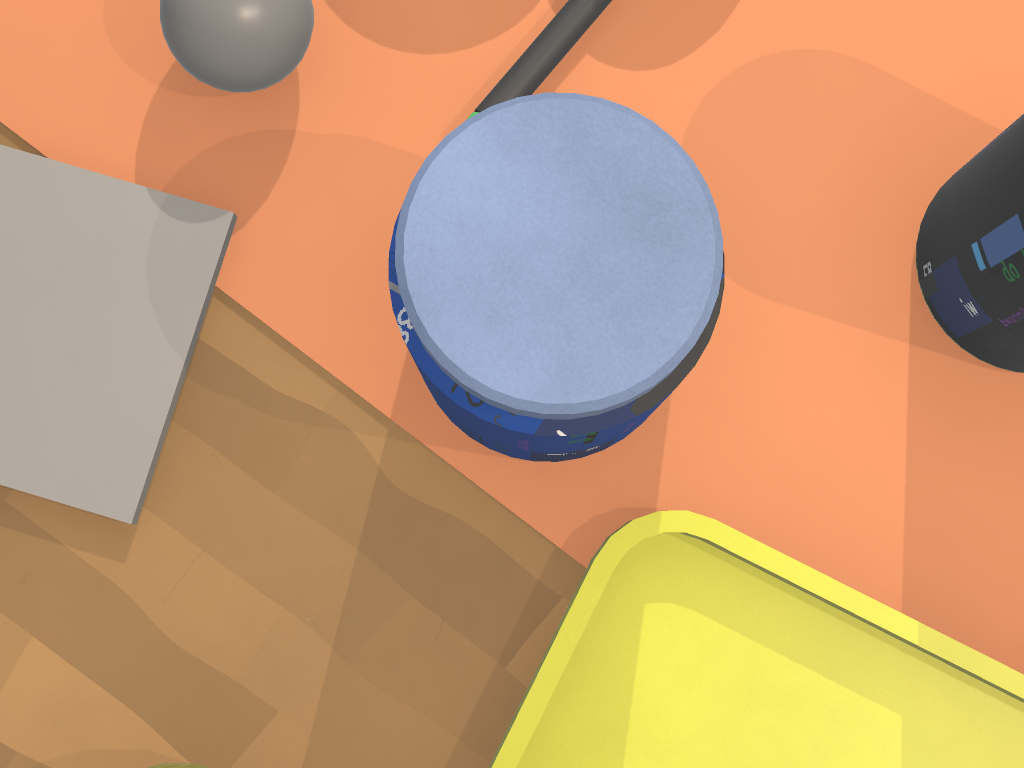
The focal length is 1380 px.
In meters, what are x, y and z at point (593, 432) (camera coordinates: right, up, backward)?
(0.018, -0.011, -0.309)

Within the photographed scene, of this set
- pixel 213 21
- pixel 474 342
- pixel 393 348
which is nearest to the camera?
pixel 474 342

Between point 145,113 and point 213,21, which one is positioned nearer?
point 213,21

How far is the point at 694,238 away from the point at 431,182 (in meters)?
0.06

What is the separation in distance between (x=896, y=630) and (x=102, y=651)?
0.22 m

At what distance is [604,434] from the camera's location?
0.33 metres

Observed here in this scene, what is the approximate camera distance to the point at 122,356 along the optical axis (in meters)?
0.40

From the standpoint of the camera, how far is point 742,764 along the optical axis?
0.38 meters

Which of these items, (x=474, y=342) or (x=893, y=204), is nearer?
(x=474, y=342)

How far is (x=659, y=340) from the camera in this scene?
0.29 metres

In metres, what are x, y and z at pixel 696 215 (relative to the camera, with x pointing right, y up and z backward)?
(0.039, 0.036, -0.294)

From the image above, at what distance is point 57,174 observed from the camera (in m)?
0.40

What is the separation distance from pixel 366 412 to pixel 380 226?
0.06 metres

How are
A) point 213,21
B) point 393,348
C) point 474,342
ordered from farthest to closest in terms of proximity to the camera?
point 393,348, point 213,21, point 474,342

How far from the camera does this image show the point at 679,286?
292 mm

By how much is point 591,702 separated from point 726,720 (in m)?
0.04

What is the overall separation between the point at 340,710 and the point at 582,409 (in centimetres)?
14.7

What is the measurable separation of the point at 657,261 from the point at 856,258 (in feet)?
0.43

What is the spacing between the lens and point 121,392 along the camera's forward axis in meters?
0.40

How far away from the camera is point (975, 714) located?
0.39m

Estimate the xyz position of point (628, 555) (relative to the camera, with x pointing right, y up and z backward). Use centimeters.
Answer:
(3.3, -4.8, -39.1)

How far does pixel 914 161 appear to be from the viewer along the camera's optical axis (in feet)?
1.34
